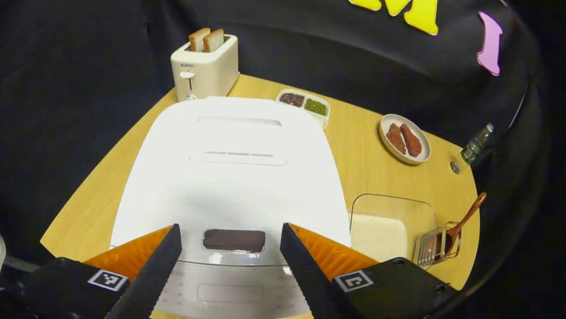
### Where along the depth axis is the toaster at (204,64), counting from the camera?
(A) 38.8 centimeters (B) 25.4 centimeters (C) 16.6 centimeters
A

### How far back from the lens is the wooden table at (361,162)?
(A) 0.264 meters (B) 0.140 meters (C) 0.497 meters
C

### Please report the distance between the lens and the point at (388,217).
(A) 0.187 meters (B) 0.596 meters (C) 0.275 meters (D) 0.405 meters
D

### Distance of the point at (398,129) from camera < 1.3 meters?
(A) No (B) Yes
B

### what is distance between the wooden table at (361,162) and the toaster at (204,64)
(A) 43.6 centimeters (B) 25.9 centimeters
A

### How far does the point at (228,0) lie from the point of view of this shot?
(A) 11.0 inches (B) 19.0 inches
B

